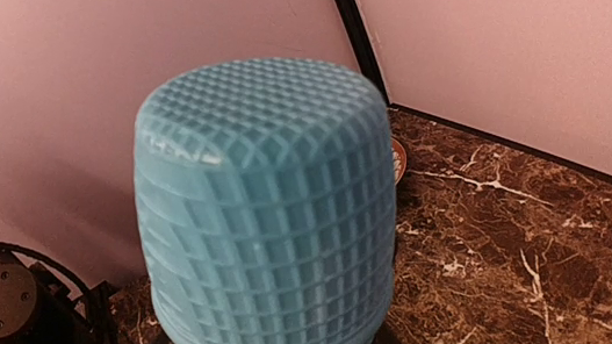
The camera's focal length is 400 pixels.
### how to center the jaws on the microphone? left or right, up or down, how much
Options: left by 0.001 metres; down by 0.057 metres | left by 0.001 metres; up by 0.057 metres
left by 0.001 metres; up by 0.057 metres

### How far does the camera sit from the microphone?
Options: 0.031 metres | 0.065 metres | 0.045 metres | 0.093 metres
0.045 metres

